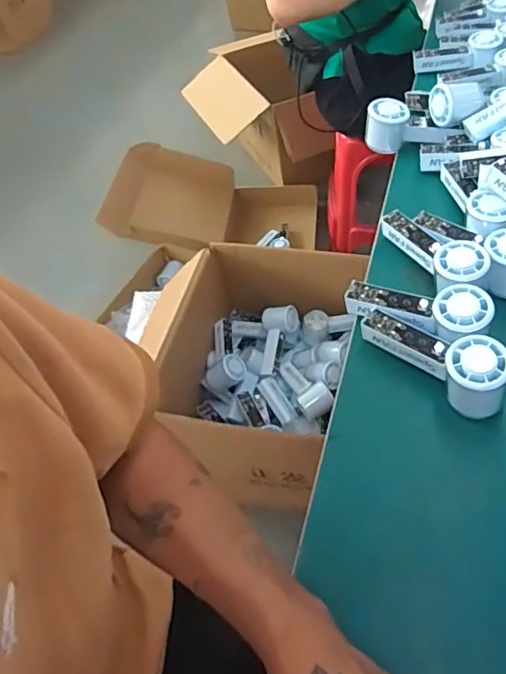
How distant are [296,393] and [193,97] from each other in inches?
45.11

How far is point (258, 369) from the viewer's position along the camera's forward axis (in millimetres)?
1102

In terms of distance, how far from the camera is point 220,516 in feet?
1.41

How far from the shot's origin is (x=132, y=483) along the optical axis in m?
0.45

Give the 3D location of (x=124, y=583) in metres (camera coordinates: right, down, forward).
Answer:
(-0.103, 0.214, 0.565)

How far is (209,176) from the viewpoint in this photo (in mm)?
1673

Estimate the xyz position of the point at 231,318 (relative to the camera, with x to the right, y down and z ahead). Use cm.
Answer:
(-2.9, -5.8, 119.6)

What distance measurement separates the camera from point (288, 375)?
109.4 cm

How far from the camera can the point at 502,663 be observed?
49.4cm

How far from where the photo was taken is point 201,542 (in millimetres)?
421

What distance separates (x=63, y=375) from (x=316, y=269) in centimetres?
82.1

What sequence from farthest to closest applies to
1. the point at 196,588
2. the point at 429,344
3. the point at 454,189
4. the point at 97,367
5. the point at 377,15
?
the point at 377,15 → the point at 454,189 → the point at 429,344 → the point at 196,588 → the point at 97,367

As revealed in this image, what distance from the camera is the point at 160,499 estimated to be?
439 mm

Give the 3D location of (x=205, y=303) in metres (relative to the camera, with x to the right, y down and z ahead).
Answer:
(-0.083, -0.088, 1.169)

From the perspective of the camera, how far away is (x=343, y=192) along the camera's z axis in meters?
1.42

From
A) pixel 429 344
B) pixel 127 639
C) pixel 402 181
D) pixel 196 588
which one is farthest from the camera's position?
pixel 402 181

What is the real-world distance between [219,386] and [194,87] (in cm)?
111.1

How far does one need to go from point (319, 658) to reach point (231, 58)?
176.4 cm

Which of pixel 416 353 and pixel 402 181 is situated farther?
pixel 402 181

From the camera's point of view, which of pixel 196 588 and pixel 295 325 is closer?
pixel 196 588

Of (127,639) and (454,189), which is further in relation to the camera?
(454,189)

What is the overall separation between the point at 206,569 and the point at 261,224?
1.44 metres

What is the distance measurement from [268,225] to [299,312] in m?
0.67
